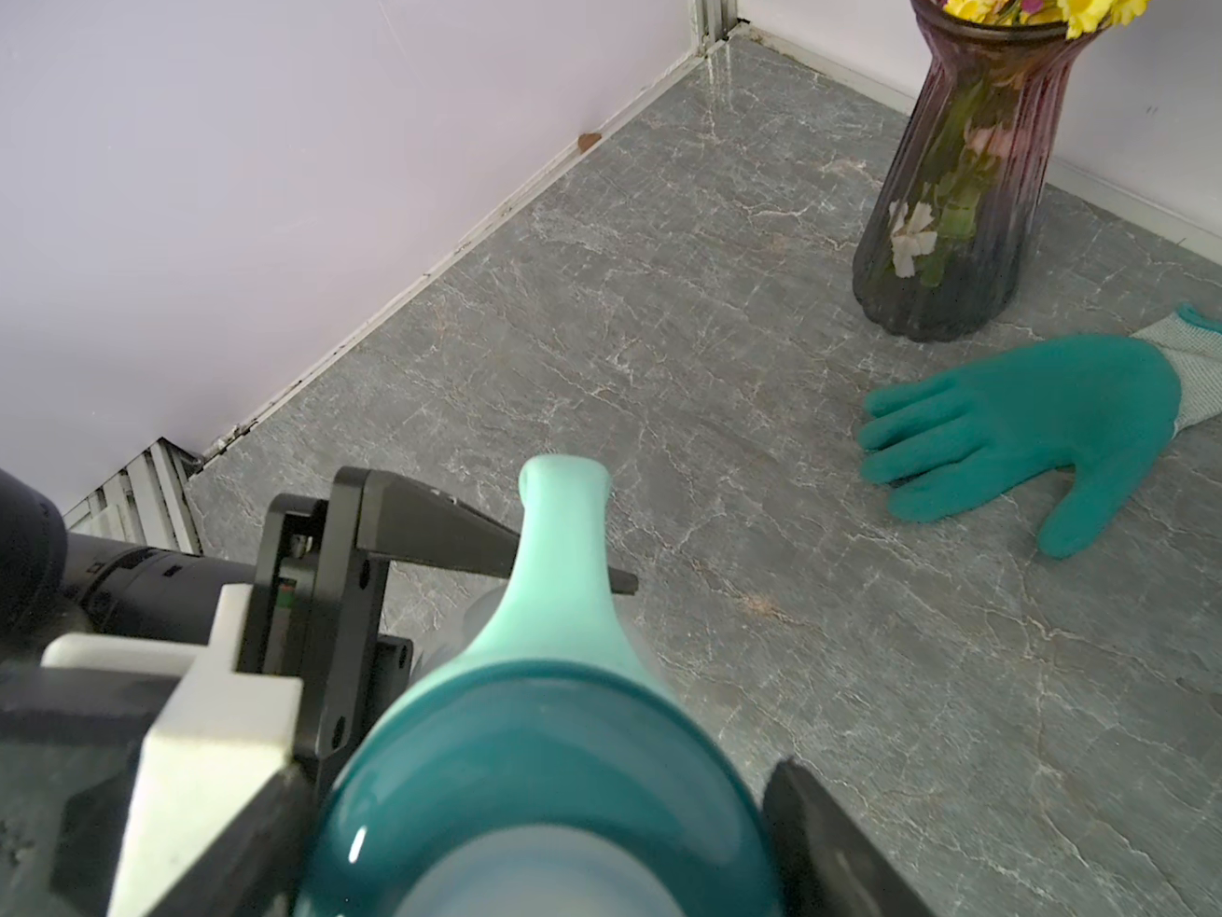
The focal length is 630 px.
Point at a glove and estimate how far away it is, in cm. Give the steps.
Position in the image: (1089, 405)
Opposite edges: (1051, 341), (1105, 525)
Size in the image = sqrt((1105 - 1051)^2 + (525 - 341)^2) = 192 px
Physical size: about 11.5 cm
Depth = focal length * physical size / size in the image = 630 * 11.5 / 192 = 37.7 cm
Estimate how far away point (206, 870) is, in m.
0.075
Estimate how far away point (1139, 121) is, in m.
0.418
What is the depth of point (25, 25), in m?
0.403
